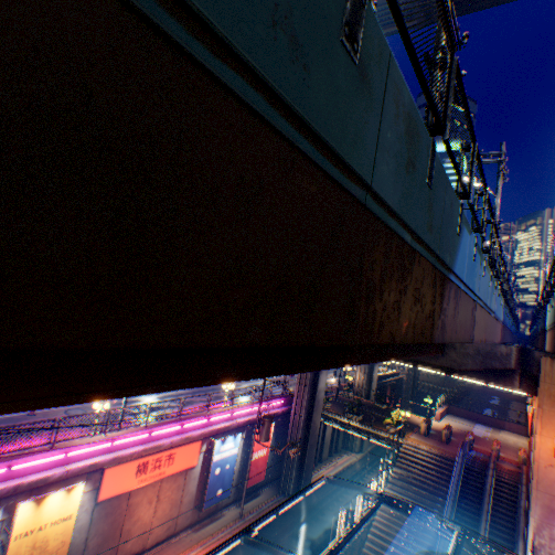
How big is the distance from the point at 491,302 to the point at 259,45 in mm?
15036

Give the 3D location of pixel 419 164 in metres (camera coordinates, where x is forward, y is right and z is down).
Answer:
(3.92, 1.65, -1.31)

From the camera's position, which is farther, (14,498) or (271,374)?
(14,498)

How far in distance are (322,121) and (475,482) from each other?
31.4m

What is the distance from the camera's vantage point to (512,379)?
23.6 m

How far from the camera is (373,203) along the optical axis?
297cm

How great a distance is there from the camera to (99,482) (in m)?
19.0

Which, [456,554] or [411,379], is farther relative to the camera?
[411,379]

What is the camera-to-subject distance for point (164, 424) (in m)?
22.4

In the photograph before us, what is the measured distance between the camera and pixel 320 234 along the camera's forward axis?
2.31 metres

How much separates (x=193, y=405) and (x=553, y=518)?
969 inches

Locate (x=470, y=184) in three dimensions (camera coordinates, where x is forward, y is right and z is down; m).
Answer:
(6.23, 3.54, -1.72)

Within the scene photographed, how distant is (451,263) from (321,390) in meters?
28.0

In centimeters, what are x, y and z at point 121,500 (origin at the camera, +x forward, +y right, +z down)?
(2025, -827, 1180)

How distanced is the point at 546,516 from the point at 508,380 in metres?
7.34

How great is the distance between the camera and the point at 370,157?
2.75m

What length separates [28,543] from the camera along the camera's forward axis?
16.1m

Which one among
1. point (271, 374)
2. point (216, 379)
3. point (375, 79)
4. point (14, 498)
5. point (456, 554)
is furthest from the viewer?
point (14, 498)

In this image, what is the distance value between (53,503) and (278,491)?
1912cm

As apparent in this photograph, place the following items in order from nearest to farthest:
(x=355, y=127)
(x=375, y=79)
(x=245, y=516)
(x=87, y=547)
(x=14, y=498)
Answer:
(x=355, y=127), (x=375, y=79), (x=14, y=498), (x=87, y=547), (x=245, y=516)

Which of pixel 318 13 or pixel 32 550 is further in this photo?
pixel 32 550

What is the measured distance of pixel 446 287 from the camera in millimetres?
6034

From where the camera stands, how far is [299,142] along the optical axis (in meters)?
1.98
